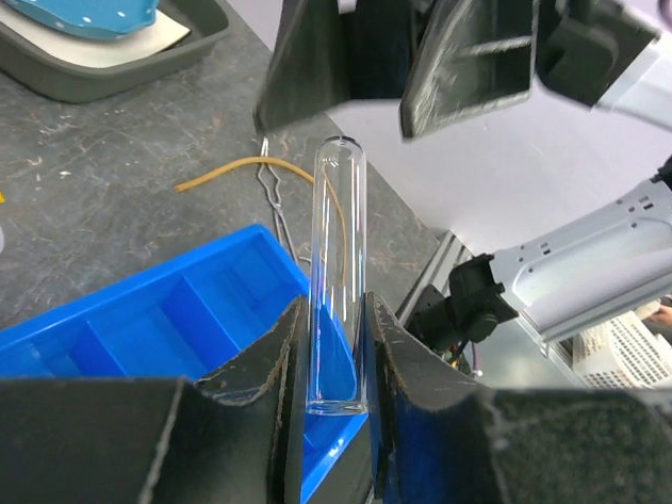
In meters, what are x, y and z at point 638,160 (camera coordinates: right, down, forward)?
(0.493, -0.150, 0.664)

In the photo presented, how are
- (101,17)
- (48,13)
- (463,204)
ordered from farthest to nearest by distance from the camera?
(463,204) > (101,17) > (48,13)

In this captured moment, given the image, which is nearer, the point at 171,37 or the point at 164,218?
the point at 164,218

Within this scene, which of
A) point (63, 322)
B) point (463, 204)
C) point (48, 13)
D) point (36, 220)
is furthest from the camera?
point (463, 204)

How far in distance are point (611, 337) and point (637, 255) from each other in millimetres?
506

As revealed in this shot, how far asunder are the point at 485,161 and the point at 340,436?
0.595 metres

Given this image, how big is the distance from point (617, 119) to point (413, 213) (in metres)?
0.360

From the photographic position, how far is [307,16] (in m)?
0.199

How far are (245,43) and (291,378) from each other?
794 millimetres

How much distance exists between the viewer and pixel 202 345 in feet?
1.201

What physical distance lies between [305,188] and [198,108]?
182mm

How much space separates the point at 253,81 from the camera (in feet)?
2.283

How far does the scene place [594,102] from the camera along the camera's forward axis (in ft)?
0.954

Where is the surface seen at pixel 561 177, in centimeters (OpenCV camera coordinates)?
(39.6, -13.1, 72.0)

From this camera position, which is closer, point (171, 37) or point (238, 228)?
point (238, 228)

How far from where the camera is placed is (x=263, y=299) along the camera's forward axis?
427mm

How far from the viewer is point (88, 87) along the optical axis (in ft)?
1.393

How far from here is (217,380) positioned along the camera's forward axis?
0.077 m

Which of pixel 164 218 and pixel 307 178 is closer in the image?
pixel 164 218

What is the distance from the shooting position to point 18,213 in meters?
0.353

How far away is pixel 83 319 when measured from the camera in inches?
10.56

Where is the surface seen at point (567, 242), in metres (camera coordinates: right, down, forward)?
(0.255, -0.011, 0.453)

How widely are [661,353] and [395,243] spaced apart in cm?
80.2
